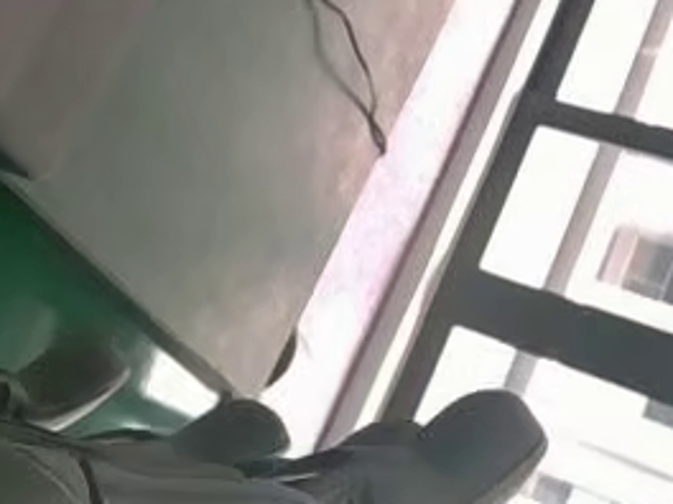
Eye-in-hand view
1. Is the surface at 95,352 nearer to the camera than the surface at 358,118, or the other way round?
The surface at 95,352
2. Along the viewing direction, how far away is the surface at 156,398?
Around 62.1 cm
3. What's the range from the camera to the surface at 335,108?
Around 66.8 cm
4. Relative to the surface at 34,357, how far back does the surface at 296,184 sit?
Around 14.3 cm
